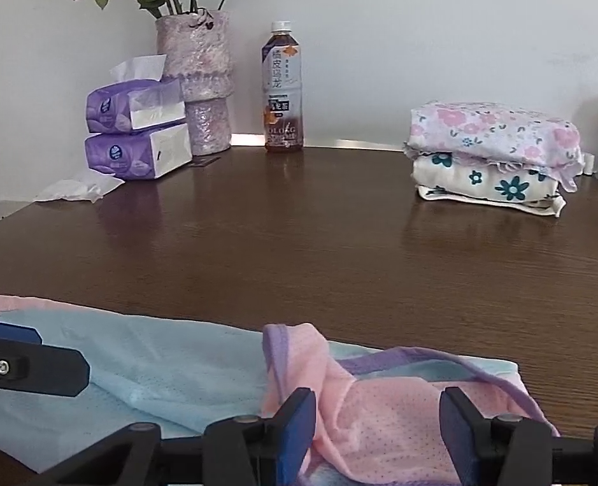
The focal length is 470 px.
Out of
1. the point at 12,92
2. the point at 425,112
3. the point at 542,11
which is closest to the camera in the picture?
the point at 425,112

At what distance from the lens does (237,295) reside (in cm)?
35.2

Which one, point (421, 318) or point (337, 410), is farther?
point (421, 318)

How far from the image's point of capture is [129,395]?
23.9cm

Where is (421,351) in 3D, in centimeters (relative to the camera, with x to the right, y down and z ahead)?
(6.2, 5.6, 23.4)

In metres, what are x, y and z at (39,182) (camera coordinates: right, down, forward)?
(-0.713, -0.174, 1.152)

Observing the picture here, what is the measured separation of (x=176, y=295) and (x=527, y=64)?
0.585 meters

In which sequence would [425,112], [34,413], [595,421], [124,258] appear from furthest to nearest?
1. [425,112]
2. [124,258]
3. [34,413]
4. [595,421]

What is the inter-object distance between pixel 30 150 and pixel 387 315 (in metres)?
1.177

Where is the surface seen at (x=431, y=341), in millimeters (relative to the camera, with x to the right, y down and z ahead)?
(81, 60, 280)

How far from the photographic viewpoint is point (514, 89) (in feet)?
2.089

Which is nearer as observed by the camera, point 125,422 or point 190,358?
point 125,422

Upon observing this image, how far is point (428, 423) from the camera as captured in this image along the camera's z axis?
184 mm

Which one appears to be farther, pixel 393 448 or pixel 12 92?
pixel 12 92

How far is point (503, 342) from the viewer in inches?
10.66

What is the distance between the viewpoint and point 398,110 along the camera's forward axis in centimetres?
72.2

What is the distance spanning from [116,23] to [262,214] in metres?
0.665

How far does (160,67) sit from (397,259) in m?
0.467

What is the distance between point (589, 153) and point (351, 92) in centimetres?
38.8

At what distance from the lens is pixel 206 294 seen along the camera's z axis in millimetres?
356

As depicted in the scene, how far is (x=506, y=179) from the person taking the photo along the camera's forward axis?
46.8cm

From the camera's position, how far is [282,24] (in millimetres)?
694

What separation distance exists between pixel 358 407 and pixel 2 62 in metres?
1.353
